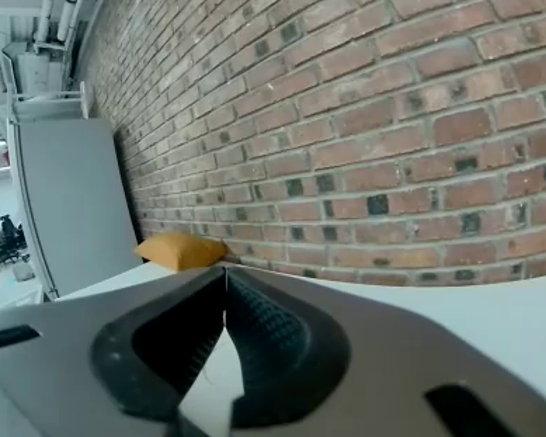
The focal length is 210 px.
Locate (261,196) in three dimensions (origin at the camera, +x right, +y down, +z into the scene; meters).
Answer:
(-0.029, -0.060, 0.577)

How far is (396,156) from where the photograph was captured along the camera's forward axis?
383 millimetres

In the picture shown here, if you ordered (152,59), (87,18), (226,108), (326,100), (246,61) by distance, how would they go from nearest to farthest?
(326,100)
(246,61)
(226,108)
(152,59)
(87,18)

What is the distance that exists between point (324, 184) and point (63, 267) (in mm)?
1165

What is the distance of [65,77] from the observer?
4.155 feet

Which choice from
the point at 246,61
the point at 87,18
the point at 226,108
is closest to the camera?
the point at 246,61

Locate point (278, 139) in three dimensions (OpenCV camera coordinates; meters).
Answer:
(0.018, -0.187, 0.491)

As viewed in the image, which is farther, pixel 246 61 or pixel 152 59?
pixel 152 59

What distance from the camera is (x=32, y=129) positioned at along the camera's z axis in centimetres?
52.9

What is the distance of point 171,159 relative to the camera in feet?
2.47

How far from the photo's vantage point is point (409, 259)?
1.437 ft

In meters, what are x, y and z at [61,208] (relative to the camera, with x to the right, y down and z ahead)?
(-0.980, 0.011, 0.701)

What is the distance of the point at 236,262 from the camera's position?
72.9 cm

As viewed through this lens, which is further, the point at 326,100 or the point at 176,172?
the point at 176,172

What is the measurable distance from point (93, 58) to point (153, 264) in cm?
169.9

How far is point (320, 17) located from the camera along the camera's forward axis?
12.89 inches

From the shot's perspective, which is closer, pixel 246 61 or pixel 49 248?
pixel 246 61

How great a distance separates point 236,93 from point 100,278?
1108mm

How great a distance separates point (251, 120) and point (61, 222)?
1.00 meters

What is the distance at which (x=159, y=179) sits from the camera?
84.9cm

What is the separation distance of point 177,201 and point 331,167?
63.4 cm

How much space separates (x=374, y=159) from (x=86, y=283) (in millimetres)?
1274

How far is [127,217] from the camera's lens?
1.01 metres
